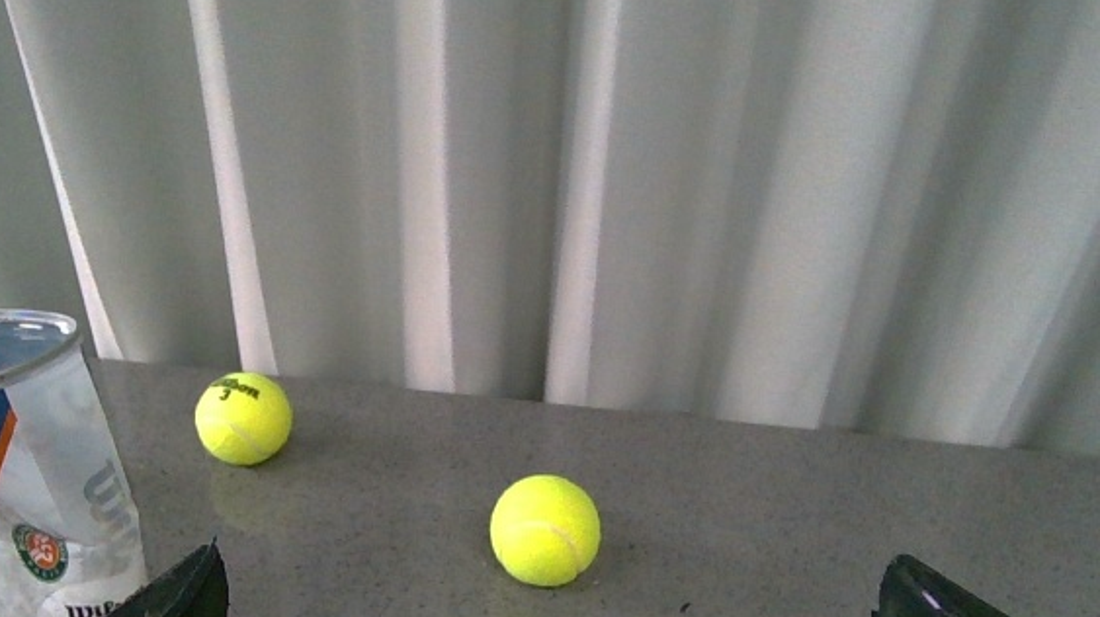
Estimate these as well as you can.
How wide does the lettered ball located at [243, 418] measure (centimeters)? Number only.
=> 6.8
